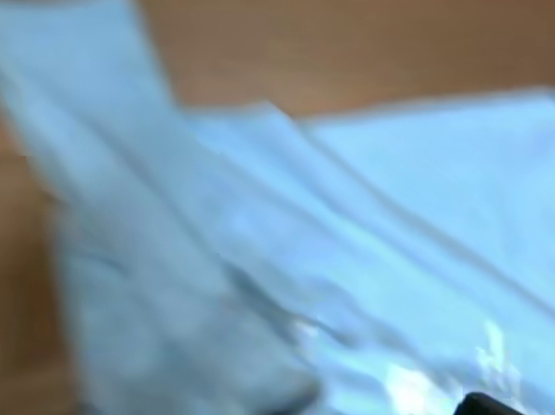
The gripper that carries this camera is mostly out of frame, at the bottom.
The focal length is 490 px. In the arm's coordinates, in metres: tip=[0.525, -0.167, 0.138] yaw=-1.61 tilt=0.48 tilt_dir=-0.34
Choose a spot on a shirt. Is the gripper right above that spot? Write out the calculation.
Shirt: pixel (190, 311)
Going straight down, the gripper lands at: (174, 306)
Offset right in the image: about 0.007 m
Offset up in the image: about -0.003 m
Image right, in the arm's axes = (cos(yaw), sin(yaw)) = (cos(-1.61), sin(-1.61)) = (-0.039, -0.999)
Image up, in the arm's axes = (-sin(yaw), cos(yaw)) = (0.999, -0.039)
Move = offset right * image right + offset up * image up = 0.007 * (-0.039, -0.999) + (-0.003) * (0.999, -0.039) = (-0.003, -0.007) m
Goal = tip + move = (0.525, -0.167) + (-0.003, -0.007) = (0.522, -0.174) m
Distance to move = sqrt((-0.003)^2 + (-0.007)^2) = 0.008 m
Lined up (within 0.02 m)? 0.008 < 0.02, so yes
